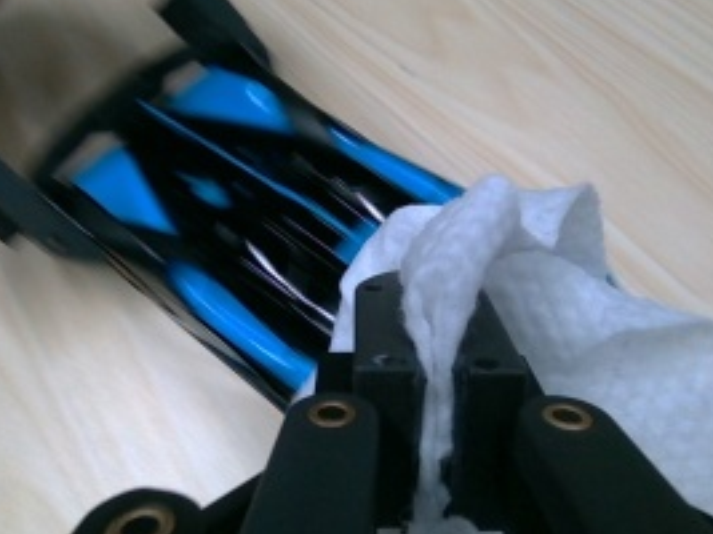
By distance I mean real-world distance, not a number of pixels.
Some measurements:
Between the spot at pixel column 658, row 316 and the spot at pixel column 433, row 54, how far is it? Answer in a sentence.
The distance of the spot at pixel column 433, row 54 from the spot at pixel column 658, row 316 is about 13.1 cm.

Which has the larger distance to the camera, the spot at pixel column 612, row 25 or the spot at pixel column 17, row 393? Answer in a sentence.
From the camera's viewpoint, the farther of the spot at pixel column 612, row 25 and the spot at pixel column 17, row 393 is the spot at pixel column 612, row 25.

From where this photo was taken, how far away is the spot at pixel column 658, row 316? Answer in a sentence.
The spot at pixel column 658, row 316 sits 9.7 cm from the camera.

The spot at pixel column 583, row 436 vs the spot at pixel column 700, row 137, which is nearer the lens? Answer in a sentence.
Looking at the spot at pixel column 583, row 436 and the spot at pixel column 700, row 137, what sits nearer the lens is the spot at pixel column 583, row 436.

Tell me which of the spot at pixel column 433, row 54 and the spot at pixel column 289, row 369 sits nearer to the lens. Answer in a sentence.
Between the spot at pixel column 289, row 369 and the spot at pixel column 433, row 54, the nearer to the camera turns out to be the spot at pixel column 289, row 369.

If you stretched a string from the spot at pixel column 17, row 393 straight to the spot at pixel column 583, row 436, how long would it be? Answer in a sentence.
The real-world distance between the spot at pixel column 17, row 393 and the spot at pixel column 583, row 436 is approximately 13.8 cm.

